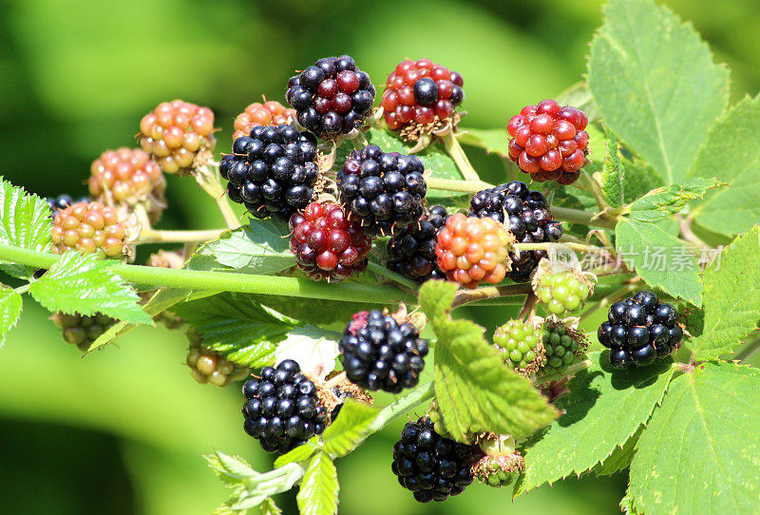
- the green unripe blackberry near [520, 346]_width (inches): 0.4
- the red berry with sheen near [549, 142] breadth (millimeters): 18
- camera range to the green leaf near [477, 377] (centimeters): 18.6
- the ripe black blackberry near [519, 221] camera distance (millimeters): 209
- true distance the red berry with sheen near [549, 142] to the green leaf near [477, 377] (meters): 0.056
